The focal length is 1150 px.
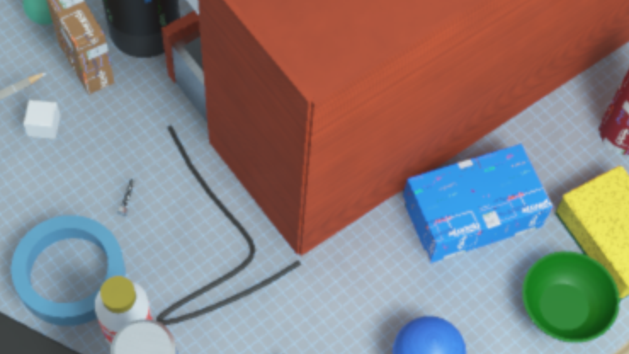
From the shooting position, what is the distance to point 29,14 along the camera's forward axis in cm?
118.8

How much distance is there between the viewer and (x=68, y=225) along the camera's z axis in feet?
3.56

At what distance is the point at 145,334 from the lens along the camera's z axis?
92.3 cm

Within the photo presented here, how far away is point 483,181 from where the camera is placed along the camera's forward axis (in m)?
1.10

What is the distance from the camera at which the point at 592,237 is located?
3.570 feet

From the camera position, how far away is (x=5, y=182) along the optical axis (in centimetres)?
112.8

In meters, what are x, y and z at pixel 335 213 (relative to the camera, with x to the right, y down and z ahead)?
(0.020, 0.034, 1.073)

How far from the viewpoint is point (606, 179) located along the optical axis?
1.11 metres

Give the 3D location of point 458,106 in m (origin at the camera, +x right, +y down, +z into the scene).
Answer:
(0.131, -0.064, 1.056)

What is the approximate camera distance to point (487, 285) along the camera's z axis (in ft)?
3.61

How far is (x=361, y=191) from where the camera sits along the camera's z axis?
3.509 feet
